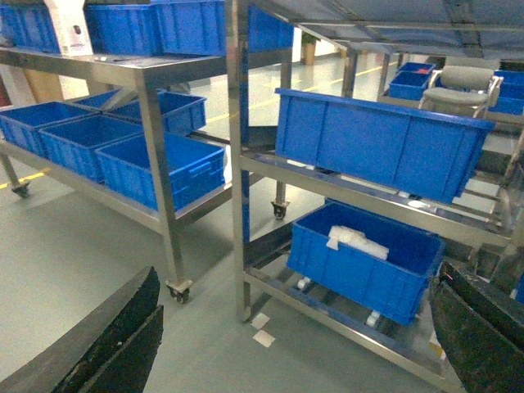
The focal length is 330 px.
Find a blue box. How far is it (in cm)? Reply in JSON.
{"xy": [422, 153], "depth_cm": 68.2}
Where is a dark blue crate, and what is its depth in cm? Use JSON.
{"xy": [74, 145], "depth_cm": 138.6}
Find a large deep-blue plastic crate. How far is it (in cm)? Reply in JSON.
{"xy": [390, 286], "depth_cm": 92.7}
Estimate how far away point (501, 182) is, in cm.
107.2
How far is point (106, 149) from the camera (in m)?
1.355
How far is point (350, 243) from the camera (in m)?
0.974
